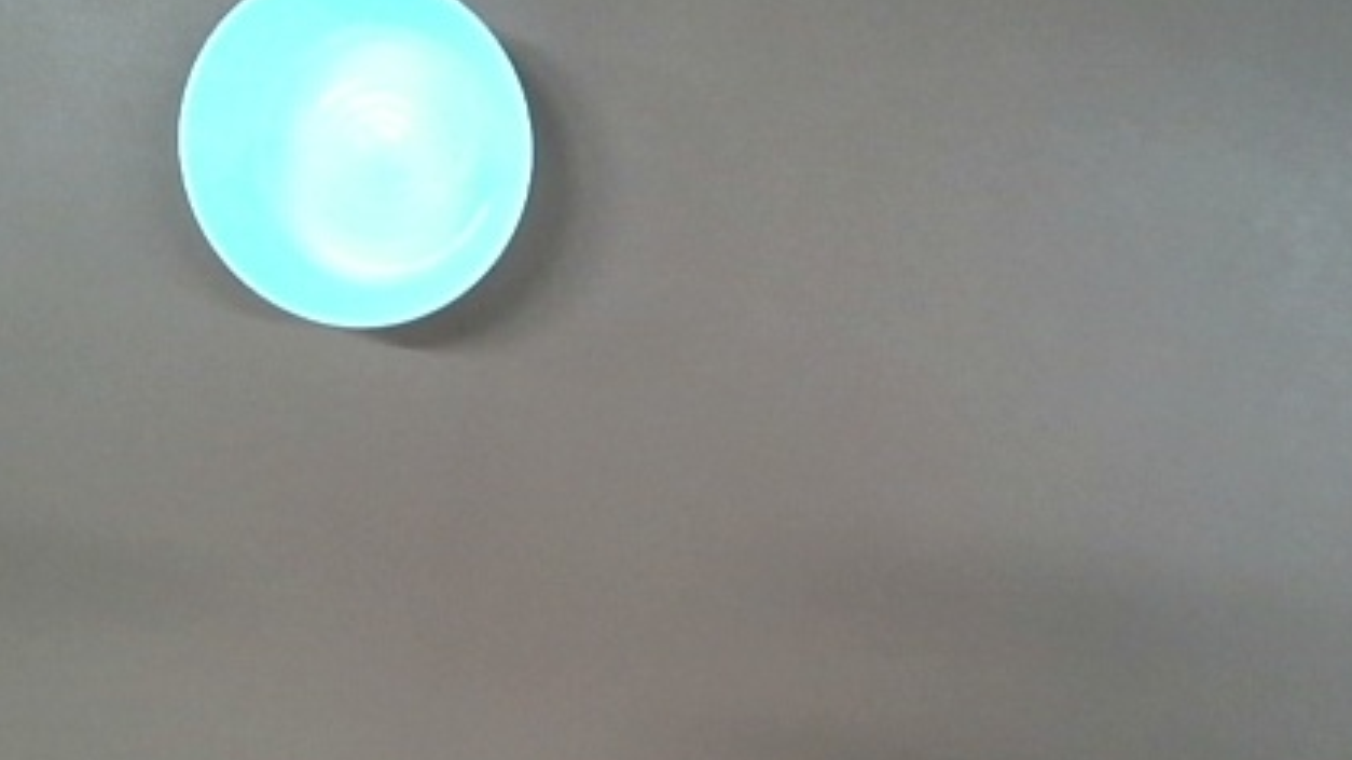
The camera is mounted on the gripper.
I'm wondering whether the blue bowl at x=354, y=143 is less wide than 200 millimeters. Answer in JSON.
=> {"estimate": true}
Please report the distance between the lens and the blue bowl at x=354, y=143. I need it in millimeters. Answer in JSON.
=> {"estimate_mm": 456}
